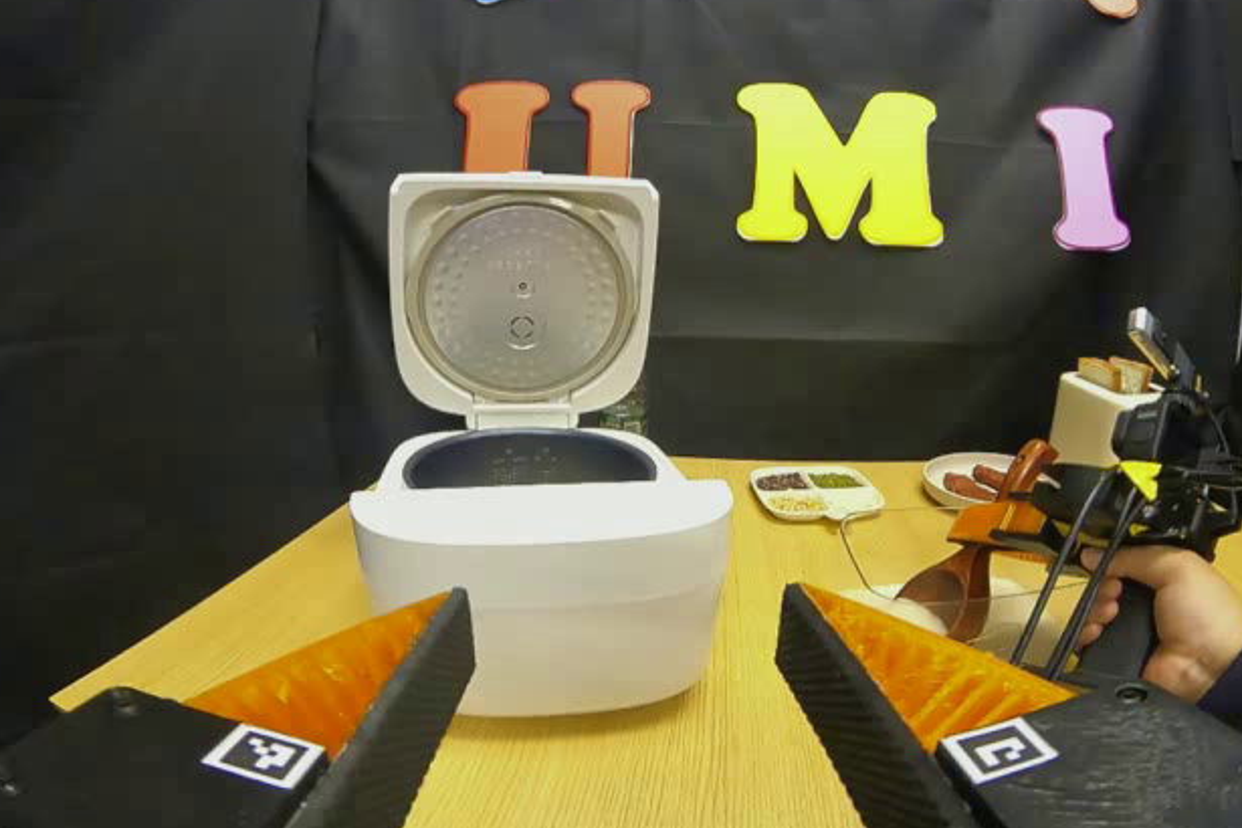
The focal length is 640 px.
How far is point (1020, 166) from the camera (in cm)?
89.1
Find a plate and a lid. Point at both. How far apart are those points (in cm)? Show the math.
Plate: pixel (956, 463), depth ≈ 78.9 cm
Lid: pixel (515, 245), depth ≈ 51.4 cm
Offset across the image ≈ 60.6 cm
Depth offset = 78.9 − 51.4 = 27.5 cm
Straight-line distance = √(offset across the image² + depth offset²) = √(60.6² + 27.5²) = 66.5 cm
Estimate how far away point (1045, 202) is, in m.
0.889
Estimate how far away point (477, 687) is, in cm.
29.6
